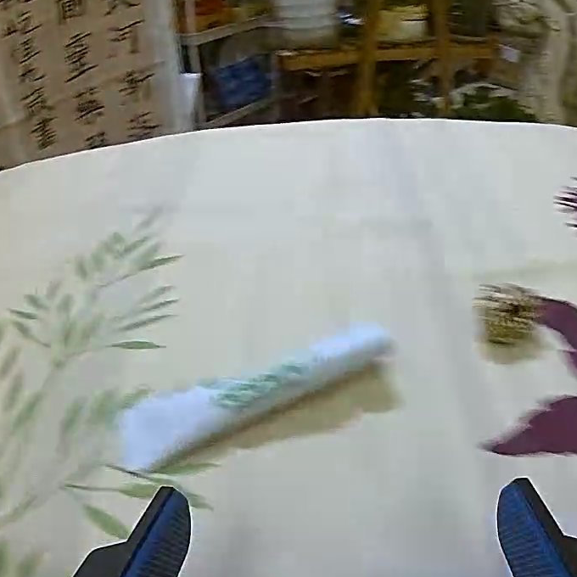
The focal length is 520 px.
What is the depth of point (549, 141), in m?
0.330
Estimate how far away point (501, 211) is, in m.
0.259
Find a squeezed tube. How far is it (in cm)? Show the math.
Pixel: (256, 391)
Edge pixels: (119, 450), (377, 325)
Span in the image = sqrt((377 - 119)^2 + (450 - 325)^2) = 287 px
Actual span: about 9.6 cm
Distance from the camera = focal length * actual span / span in the image = 520 * 9.6 / 287 = 17.4 cm
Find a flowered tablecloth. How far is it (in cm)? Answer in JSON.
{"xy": [354, 200], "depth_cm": 26.6}
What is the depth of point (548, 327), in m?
0.198
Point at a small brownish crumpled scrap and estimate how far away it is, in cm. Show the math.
Pixel: (508, 312)
Edge pixels: (507, 285), (507, 344)
Span in the image = 344 - 285 = 59 px
Actual span: about 2.2 cm
Distance from the camera = focal length * actual span / span in the image = 520 * 2.2 / 59 = 19.4 cm
